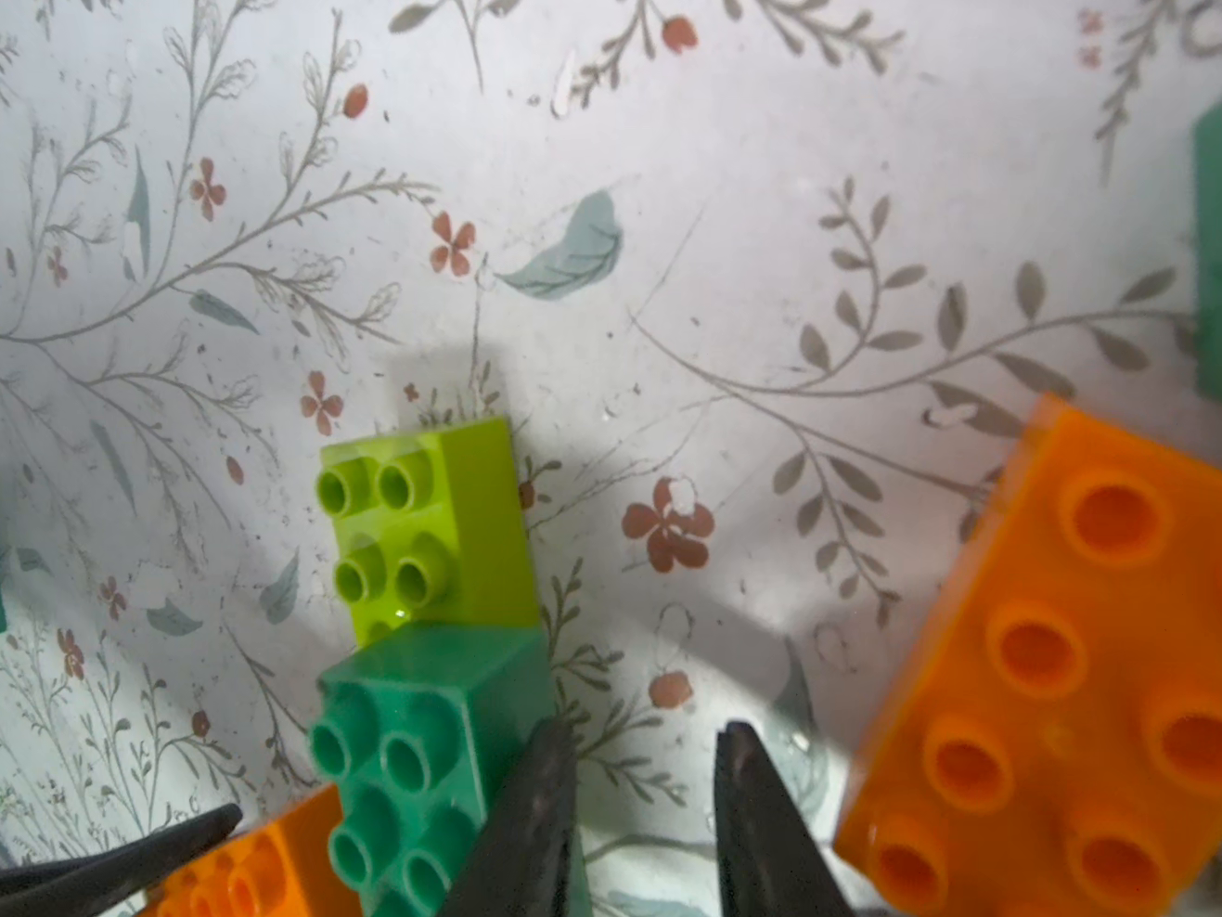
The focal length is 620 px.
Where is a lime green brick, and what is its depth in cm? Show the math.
Position in the image: (419, 497)
Endpoints: (339, 550), (522, 522)
Size in pixels = sqrt((522 - 339)^2 + (550 - 522)^2) = 185 px
Actual size ≈ 3.4 cm
Depth = focal length * actual size / size in pixels = 620 * 3.4 / 185 = 11.4 cm
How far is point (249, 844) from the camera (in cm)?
11.3
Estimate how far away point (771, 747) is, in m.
0.109
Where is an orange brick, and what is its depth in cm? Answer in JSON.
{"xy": [1162, 613], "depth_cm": 6.5}
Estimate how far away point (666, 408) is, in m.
0.110
